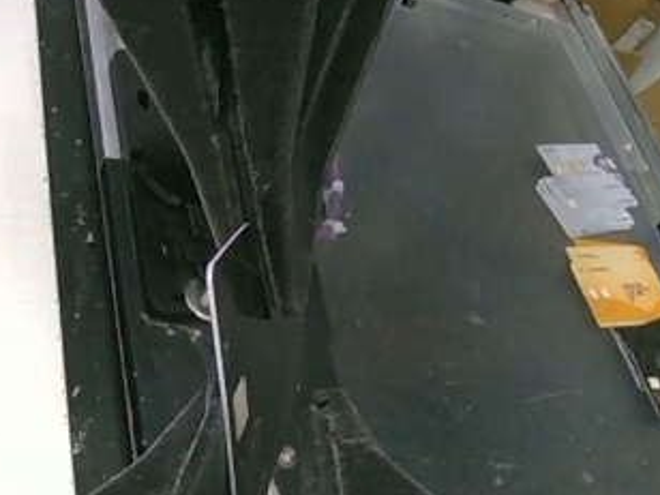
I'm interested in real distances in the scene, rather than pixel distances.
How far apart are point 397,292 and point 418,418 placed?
91mm

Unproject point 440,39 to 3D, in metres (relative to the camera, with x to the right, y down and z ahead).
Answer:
(0.099, -0.187, 0.773)

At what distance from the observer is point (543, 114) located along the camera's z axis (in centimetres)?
78.4

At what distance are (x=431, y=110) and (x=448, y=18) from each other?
0.495ft

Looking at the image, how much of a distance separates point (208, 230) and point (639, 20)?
247.3cm

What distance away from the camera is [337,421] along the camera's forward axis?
12.1 cm

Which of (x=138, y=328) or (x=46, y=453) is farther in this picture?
(x=138, y=328)

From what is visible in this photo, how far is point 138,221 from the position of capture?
0.47m

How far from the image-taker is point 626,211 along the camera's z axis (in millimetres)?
755

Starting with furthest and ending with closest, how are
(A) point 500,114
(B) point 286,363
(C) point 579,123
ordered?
(C) point 579,123 > (A) point 500,114 > (B) point 286,363

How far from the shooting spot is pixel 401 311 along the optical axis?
1.784 ft

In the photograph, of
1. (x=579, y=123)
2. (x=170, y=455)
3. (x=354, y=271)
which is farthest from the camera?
(x=579, y=123)

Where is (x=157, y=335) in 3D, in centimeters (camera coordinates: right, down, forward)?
(-9.2, 4.7, 44.4)

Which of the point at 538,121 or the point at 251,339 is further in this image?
the point at 538,121

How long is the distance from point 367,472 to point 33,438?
318 mm

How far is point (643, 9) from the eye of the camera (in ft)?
8.59

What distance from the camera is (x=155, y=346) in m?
0.44

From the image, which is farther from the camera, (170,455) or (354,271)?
(354,271)

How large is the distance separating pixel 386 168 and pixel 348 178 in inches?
1.71

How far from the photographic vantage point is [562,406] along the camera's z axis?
570 millimetres

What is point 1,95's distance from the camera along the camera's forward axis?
0.49m

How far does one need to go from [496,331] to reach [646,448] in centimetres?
13.9

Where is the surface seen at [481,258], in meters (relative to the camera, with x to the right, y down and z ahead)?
(0.110, 0.009, 0.617)
